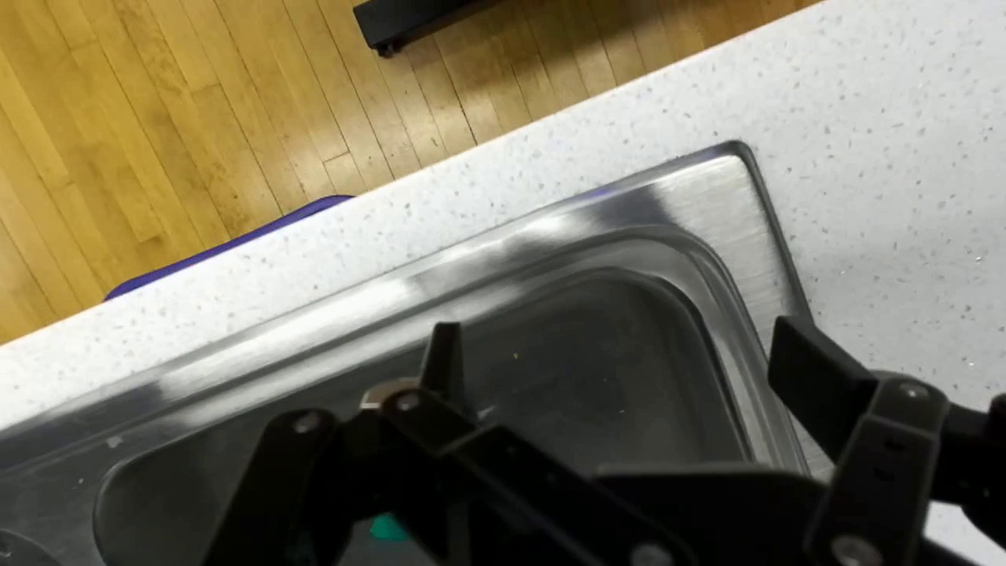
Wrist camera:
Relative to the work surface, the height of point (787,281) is 0.0 centimetres.
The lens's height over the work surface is 28.0 centimetres.
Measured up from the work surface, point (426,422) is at 18.2 centimetres.
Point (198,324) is 0.0 centimetres above the work surface.
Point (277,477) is 19.7 centimetres above the work surface.
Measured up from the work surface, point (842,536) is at 21.8 centimetres.
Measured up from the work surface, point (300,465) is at 19.4 centimetres.
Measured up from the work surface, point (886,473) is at 20.5 centimetres.
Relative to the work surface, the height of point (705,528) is 20.8 centimetres.
